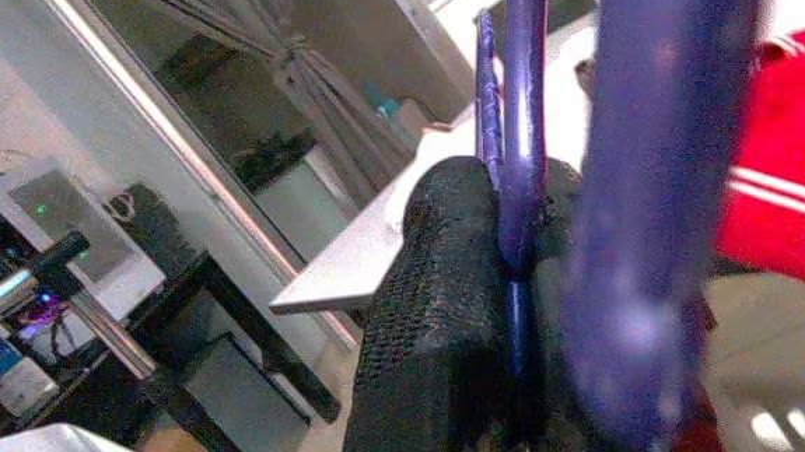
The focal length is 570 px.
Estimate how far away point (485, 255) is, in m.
0.068
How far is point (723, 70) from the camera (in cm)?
4.9
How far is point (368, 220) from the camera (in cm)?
75.6
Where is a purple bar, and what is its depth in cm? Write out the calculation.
Position in the image: (672, 94)
Endpoints: (590, 120), (738, 135)
Apparent size = sqrt((738 - 590)^2 + (135 - 120)^2) = 149 px
Real size: about 1.3 cm
Depth = focal length * real size / apparent size = 570 * 1.3 / 149 = 5.0 cm
